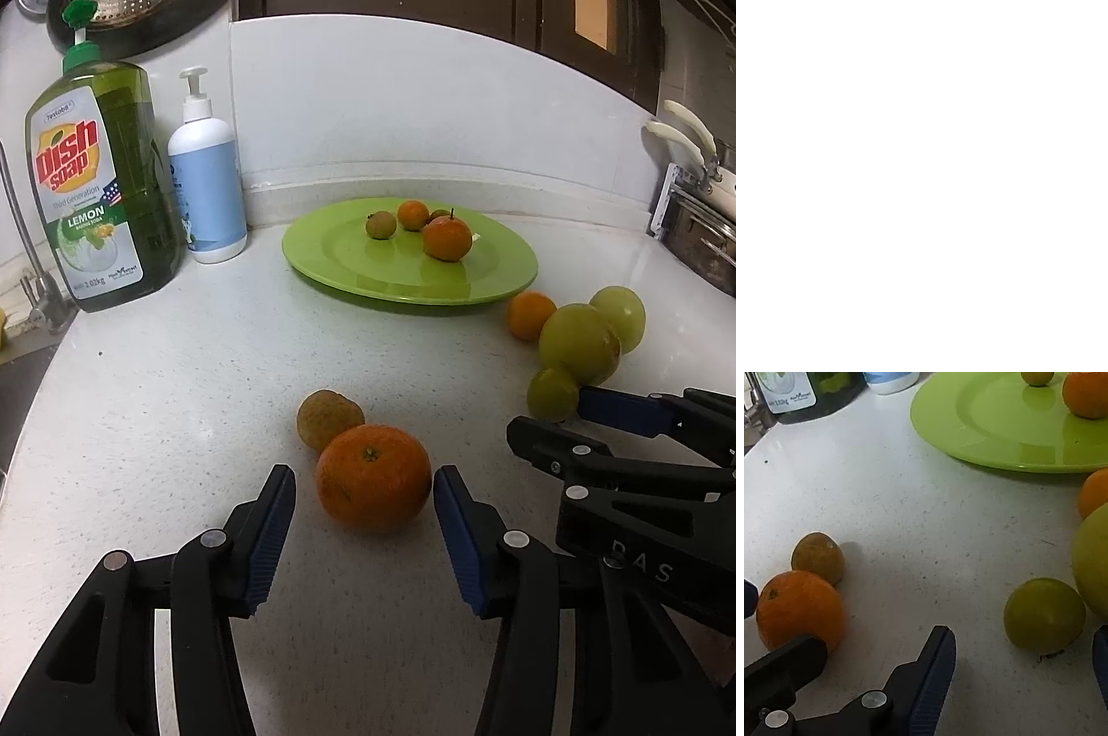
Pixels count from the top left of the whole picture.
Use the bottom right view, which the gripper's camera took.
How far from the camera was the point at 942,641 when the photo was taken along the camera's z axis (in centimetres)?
11.3

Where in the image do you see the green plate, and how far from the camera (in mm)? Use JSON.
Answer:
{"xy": [963, 430], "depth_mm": 219}

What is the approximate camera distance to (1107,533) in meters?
0.101

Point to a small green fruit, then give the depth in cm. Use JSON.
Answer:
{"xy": [1044, 614], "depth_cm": 11.0}

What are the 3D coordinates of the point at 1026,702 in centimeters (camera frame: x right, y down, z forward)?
(3.4, 5.5, 11.5)

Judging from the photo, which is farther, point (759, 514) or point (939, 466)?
point (759, 514)

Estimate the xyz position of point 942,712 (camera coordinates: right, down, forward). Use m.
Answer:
(0.003, 0.060, 0.122)

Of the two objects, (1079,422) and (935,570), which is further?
(1079,422)

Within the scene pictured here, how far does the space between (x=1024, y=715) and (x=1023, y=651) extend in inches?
1.04

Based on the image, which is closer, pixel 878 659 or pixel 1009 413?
pixel 878 659

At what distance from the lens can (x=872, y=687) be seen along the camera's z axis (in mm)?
137

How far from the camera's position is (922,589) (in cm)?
16.1

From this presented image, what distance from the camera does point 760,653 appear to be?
16.5 centimetres

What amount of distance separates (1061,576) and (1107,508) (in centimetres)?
4.5

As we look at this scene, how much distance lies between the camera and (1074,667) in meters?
0.117

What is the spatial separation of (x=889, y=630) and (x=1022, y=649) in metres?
0.059

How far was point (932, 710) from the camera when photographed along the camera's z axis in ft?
0.302

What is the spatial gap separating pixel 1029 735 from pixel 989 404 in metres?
0.229

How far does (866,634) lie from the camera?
154 millimetres
